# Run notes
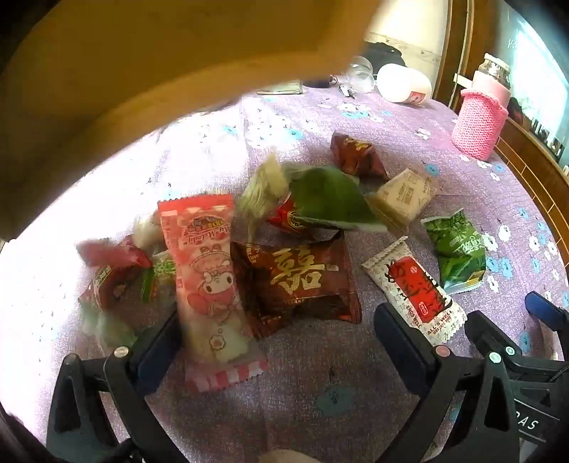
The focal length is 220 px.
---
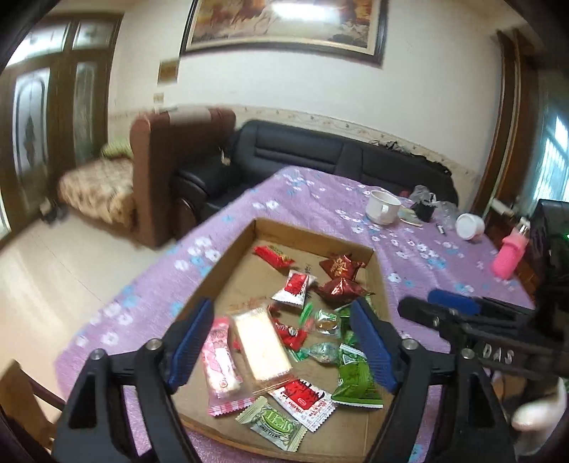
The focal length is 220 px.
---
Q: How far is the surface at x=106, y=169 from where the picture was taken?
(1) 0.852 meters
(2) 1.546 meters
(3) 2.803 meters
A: 2
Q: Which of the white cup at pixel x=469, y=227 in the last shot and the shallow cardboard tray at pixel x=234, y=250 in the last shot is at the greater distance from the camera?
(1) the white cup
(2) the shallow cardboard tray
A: 1
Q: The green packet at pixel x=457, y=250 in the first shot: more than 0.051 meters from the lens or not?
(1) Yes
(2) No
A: 1
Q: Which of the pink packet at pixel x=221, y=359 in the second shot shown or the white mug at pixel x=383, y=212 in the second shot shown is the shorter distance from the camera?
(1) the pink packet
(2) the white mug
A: 1
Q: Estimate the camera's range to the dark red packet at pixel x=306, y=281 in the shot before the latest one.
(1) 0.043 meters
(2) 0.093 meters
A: 2
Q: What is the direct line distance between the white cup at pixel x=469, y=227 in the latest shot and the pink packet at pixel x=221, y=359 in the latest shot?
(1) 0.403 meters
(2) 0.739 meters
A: 2
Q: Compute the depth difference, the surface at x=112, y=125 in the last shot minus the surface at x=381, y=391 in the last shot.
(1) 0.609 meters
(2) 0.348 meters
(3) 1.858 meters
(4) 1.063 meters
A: 3
